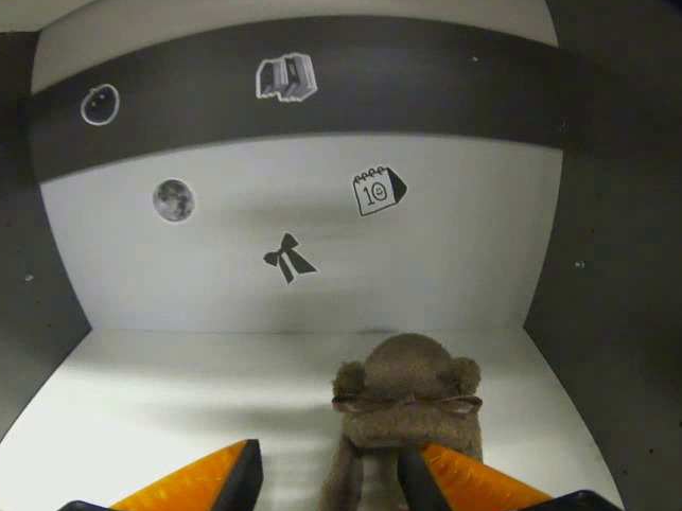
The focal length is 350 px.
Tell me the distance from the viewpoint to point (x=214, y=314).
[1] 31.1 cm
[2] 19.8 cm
1
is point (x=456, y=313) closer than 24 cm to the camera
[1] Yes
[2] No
2
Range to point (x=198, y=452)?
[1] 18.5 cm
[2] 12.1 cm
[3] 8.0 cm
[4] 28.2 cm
1
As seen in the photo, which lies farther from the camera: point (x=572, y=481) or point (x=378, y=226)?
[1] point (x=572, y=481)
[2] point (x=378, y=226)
2
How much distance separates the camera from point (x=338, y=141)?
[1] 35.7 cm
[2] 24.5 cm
2
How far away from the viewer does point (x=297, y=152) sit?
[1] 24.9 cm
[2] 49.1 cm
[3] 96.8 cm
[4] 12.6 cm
1
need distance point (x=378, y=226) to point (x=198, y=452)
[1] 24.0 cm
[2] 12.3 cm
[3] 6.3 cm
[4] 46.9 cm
1
